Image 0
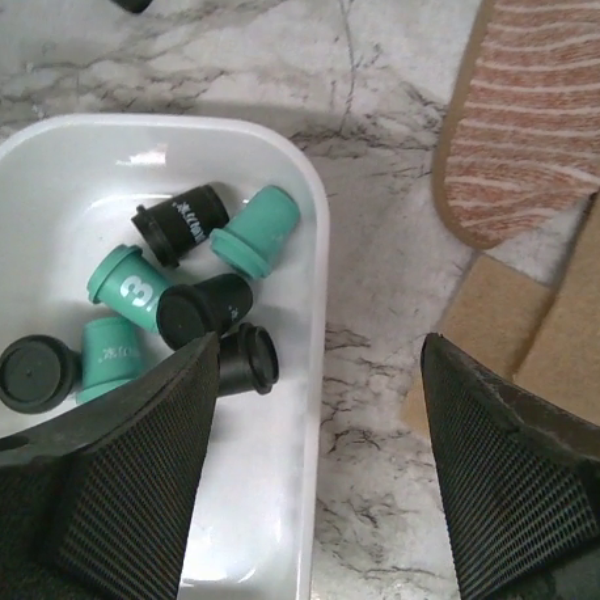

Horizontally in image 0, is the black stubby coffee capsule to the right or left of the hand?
left
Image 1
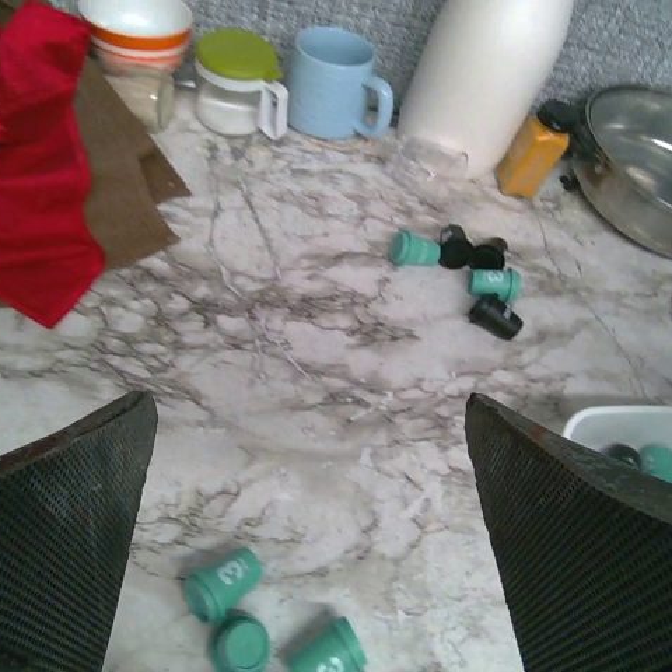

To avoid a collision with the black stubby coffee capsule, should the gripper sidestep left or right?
left
